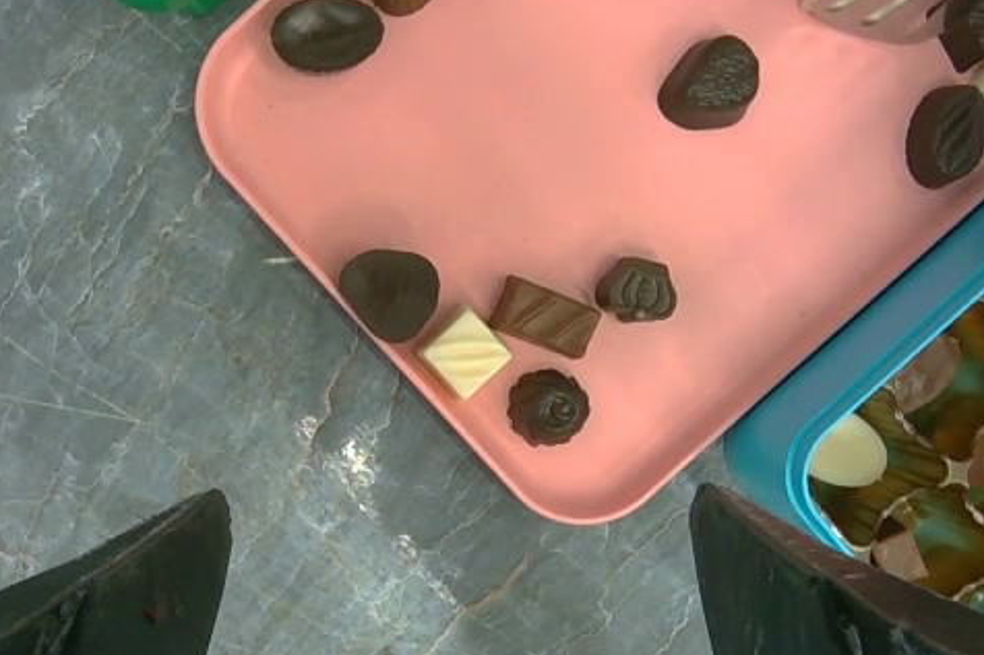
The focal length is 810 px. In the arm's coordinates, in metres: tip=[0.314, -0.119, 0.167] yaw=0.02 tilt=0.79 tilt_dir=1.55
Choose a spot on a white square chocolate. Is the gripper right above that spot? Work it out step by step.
White square chocolate: at (468, 352)
Where the gripper would land: (449, 422)
Error right in the picture ≈ 0.006 m
Error up in the picture ≈ 0.025 m
Picture right, in the arm's axes = (cos(yaw), sin(yaw)) = (cos(0.02), sin(0.02)) = (1.000, 0.020)
Picture up, in the arm's axes = (-sin(yaw), cos(yaw)) = (-0.020, 1.000)
Move = error right × picture right + error up × picture up = 0.006 × (1.000, 0.020) + 0.025 × (-0.020, 1.000) = (0.005, 0.025) m
New position = tip + move = (0.314, -0.119) + (0.005, 0.025) = (0.319, -0.094) m
Length of the move = √(0.005² + 0.025²) = 0.025 m
Lined up (within 0.02 m)? 0.025 ≥ 0.02, so no
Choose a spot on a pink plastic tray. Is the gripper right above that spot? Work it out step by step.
Pink plastic tray: at (501, 143)
Where the gripper would land: (449, 422)
Error right in the picture ≈ 0.019 m
Error up in the picture ≈ 0.100 m
Picture right, in the arm's axes = (cos(yaw), sin(yaw)) = (cos(0.02), sin(0.02)) = (1.000, 0.020)
Picture up, in the arm's axes = (-sin(yaw), cos(yaw)) = (-0.020, 1.000)
Move = error right × picture right + error up × picture up = 0.019 × (1.000, 0.020) + 0.100 × (-0.020, 1.000) = (0.017, 0.100) m
New position = tip + move = (0.314, -0.119) + (0.017, 0.100) = (0.331, -0.019) m
Length of the move = √(0.017² + 0.100²) = 0.101 m
Lined up (within 0.02 m)? 0.101 ≥ 0.02, so no
